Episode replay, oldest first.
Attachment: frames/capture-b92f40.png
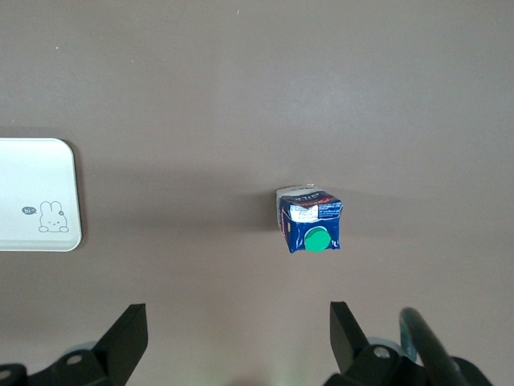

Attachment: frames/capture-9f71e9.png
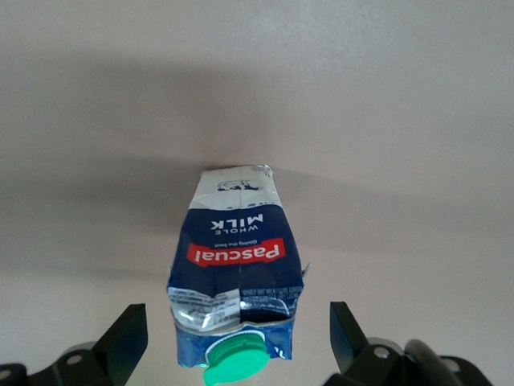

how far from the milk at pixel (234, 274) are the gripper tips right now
20 mm
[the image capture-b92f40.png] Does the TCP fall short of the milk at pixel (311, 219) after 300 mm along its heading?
no
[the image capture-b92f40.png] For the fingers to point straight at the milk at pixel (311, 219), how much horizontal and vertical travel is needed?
right 78 mm and up 2 mm
